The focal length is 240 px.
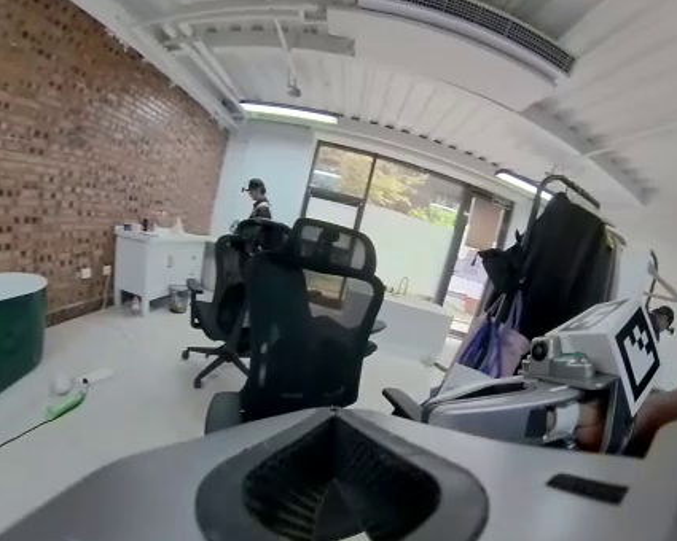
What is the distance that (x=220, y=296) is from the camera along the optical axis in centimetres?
125.3

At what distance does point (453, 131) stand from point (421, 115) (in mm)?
499

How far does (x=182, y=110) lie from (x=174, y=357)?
9.109ft

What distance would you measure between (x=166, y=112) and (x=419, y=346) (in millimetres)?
3946

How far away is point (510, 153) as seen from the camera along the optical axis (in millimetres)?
2765

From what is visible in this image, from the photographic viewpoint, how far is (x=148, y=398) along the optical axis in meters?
1.05

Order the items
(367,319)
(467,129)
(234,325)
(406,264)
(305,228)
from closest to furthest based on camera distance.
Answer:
(305,228) < (367,319) < (234,325) < (467,129) < (406,264)

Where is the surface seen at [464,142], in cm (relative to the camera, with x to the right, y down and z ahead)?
(176.1, -182.5, 299.8)

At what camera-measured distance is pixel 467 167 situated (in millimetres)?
3272

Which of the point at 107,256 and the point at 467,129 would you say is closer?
the point at 107,256

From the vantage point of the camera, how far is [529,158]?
2.65 m

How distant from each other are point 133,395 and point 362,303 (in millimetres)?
1422

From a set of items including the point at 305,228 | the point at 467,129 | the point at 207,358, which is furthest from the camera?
the point at 467,129

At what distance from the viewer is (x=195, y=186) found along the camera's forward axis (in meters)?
3.00

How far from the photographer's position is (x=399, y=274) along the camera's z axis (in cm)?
374.0

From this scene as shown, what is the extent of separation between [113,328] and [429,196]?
4.29 m

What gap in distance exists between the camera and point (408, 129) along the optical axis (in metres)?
3.20

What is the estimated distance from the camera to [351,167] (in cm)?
377.0

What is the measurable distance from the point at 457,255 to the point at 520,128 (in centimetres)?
198.5

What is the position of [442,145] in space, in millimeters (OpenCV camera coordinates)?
(1538, -1883, 3267)

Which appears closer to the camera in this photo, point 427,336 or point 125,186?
point 125,186

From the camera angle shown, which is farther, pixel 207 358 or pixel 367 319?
pixel 207 358

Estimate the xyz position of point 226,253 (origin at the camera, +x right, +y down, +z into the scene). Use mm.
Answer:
(-585, -95, 1193)
